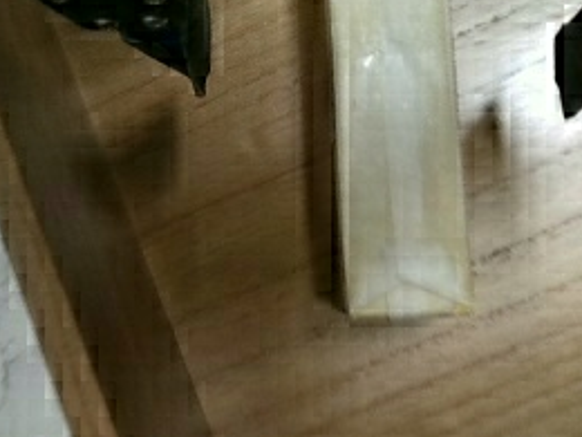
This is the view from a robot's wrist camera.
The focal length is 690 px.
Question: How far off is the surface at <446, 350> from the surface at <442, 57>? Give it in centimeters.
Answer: 8.4

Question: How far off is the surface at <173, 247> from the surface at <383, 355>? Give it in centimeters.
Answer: 7.2

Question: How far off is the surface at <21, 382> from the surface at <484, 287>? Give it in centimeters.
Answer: 16.1

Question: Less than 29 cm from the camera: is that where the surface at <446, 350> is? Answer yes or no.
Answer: yes

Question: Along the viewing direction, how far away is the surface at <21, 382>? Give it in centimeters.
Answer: 24.0

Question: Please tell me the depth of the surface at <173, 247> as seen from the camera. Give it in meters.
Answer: 0.214

